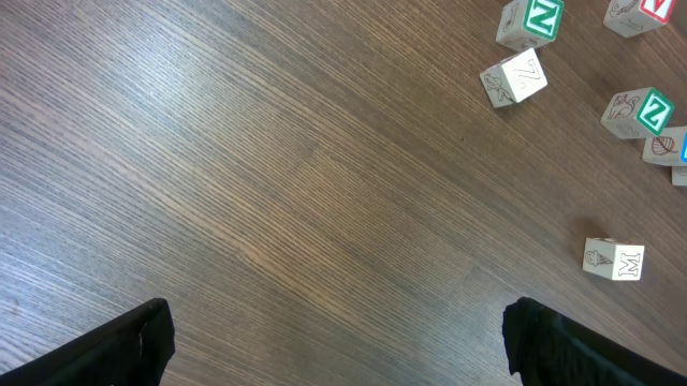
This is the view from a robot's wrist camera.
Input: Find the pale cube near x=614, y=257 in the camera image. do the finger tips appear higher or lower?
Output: lower
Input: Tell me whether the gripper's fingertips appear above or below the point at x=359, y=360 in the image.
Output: above
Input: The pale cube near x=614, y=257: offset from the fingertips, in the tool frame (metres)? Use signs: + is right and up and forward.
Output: 0.22, -0.10, 0.16
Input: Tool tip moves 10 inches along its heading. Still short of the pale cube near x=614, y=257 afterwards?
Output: no
